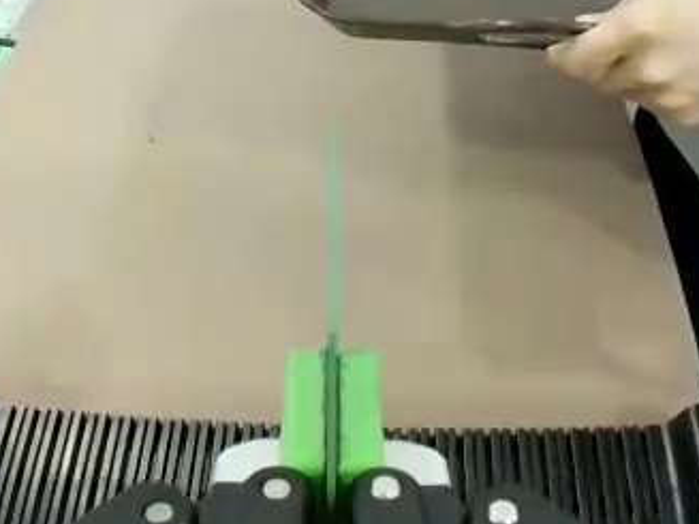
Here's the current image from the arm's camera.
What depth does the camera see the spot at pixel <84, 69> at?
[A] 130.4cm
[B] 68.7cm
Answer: B
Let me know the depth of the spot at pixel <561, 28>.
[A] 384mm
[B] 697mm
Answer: A
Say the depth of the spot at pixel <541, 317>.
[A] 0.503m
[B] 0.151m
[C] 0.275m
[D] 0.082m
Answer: A
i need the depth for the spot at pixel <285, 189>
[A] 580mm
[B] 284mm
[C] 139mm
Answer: A
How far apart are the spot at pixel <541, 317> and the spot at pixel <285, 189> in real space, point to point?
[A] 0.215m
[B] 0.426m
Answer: A
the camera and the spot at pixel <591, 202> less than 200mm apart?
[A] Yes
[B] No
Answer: B
